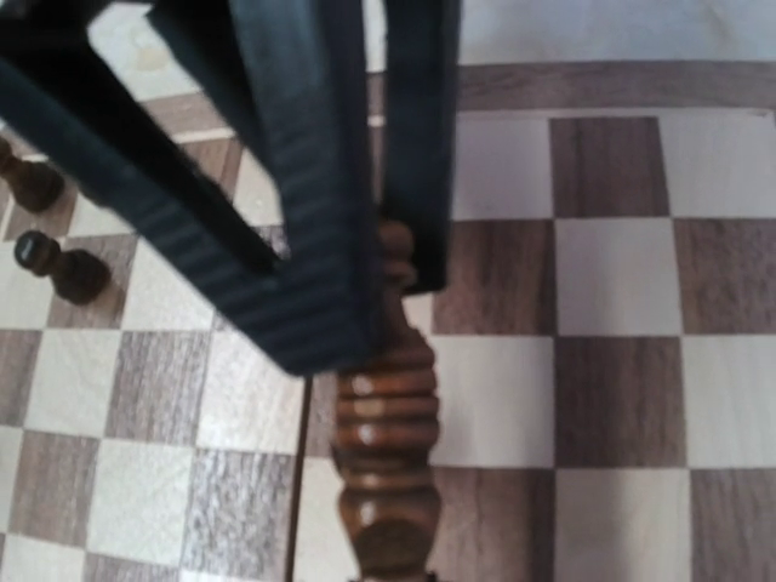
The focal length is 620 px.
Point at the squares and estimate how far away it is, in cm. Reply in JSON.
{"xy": [606, 279], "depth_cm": 14.3}
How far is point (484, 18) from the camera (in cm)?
21.0
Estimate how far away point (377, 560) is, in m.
0.083
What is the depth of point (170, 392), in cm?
15.8
